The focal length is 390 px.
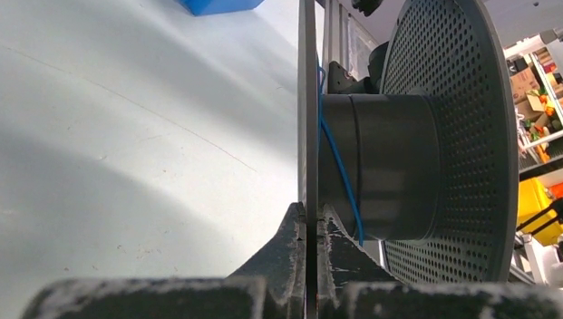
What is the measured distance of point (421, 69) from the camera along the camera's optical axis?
0.19 m

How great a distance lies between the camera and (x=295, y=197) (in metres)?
0.47

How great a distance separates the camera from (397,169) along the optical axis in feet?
0.59

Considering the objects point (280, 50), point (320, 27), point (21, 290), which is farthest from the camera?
point (320, 27)

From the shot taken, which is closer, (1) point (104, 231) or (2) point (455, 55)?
(2) point (455, 55)

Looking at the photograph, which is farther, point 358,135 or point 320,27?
point 320,27

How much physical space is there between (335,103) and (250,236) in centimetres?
23.3

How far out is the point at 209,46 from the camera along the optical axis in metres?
0.47

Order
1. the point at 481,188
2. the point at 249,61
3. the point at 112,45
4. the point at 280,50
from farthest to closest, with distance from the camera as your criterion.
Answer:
the point at 280,50, the point at 249,61, the point at 112,45, the point at 481,188

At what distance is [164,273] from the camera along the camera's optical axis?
12.65 inches

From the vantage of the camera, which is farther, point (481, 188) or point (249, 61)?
point (249, 61)

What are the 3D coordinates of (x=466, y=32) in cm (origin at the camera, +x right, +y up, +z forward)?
(7.3, 5.0, 14.6)

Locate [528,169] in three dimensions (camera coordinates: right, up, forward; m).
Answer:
(2.614, -0.101, 3.886)

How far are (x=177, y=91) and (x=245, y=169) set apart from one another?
107mm

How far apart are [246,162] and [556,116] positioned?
424.1 cm

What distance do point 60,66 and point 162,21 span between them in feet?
0.44

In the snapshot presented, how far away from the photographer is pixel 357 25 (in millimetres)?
820

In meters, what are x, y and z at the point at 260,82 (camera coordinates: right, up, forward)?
(-0.026, 0.099, 0.510)

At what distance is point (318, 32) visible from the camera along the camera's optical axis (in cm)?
68.3

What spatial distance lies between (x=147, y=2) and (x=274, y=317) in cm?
45.0

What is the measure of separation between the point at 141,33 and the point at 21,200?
0.20 metres

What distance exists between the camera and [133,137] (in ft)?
1.15

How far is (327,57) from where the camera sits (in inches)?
26.15
